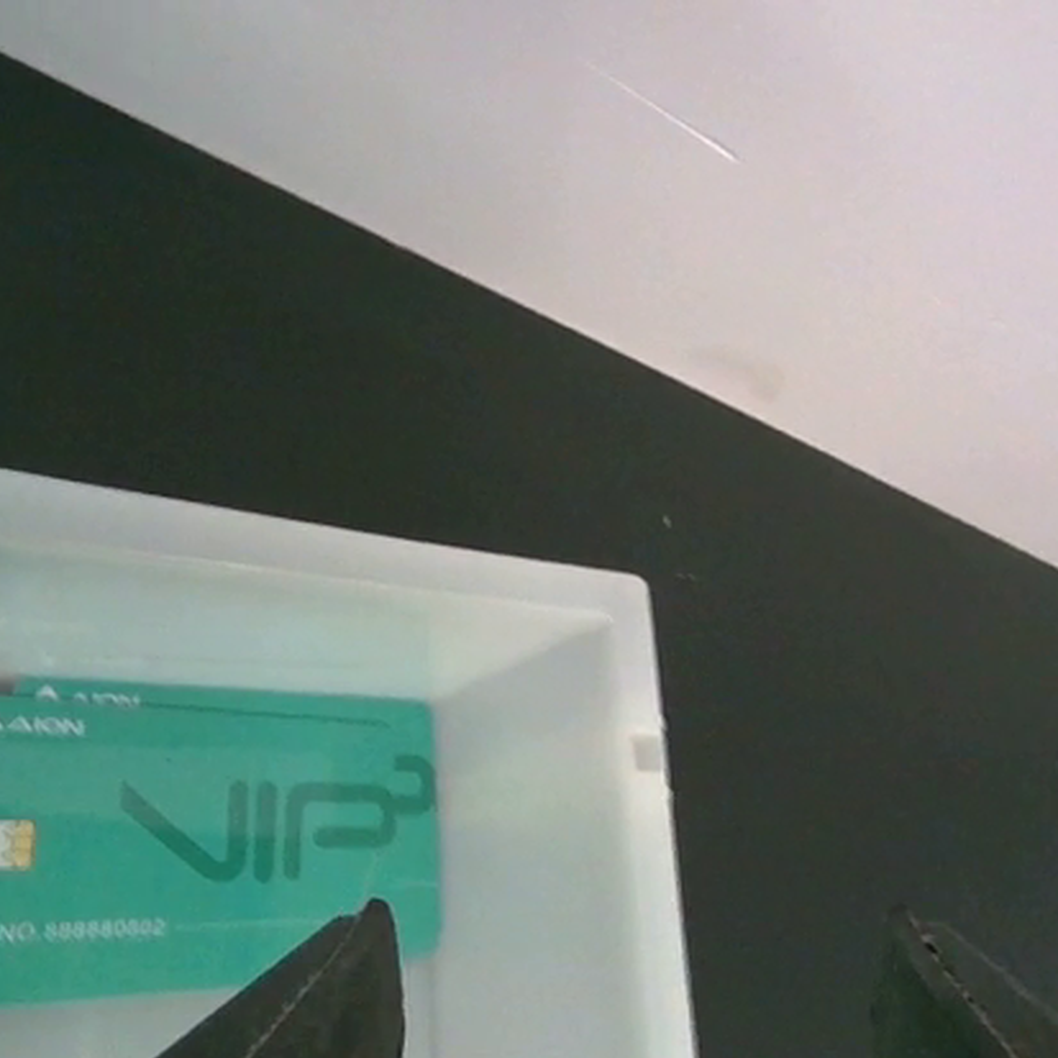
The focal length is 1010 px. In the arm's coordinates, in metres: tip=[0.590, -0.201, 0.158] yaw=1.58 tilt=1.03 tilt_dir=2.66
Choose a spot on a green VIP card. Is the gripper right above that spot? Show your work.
Green VIP card: pixel (195, 833)
Spot straight below the gripper: (199, 1010)
Offset right in the image ≈ -0.009 m
Offset up in the image ≈ 0.032 m
Image right, in the arm's axes = (cos(yaw), sin(yaw)) = (cos(1.58), sin(1.58)) = (-0.009, 1.000)
Image up, in the arm's axes = (-sin(yaw), cos(yaw)) = (-1.000, -0.009)
Move = offset right × image right + offset up × image up = -0.009 × (-0.009, 1.000) + 0.032 × (-1.000, -0.009) = (-0.032, -0.009) m
New position = tip + move = (0.590, -0.201) + (-0.032, -0.009) = (0.558, -0.210) m
Distance to move = √((-0.032)² + (-0.009)²) = 0.033 m
Lined up (within 0.02 m)? 0.033 ≥ 0.02, so no
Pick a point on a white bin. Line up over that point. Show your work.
White bin: pixel (662, 872)
Spot straight below the gripper: (199, 1010)
Offset right in the image ≈ 0.055 m
Offset up in the image ≈ 0.023 m
Image right, in the arm's axes = (cos(yaw), sin(yaw)) = (cos(1.58), sin(1.58)) = (-0.009, 1.000)
Image up, in the arm's axes = (-sin(yaw), cos(yaw)) = (-1.000, -0.009)
Move = offset right × image right + offset up × image up = 0.055 × (-0.009, 1.000) + 0.023 × (-1.000, -0.009) = (-0.023, 0.055) m
New position = tip + move = (0.590, -0.201) + (-0.023, 0.055) = (0.567, -0.146) m
Distance to move = √((-0.023)² + 0.055²) = 0.060 m
Lined up already (within 0.02 m)? 0.060 ≥ 0.02, so no
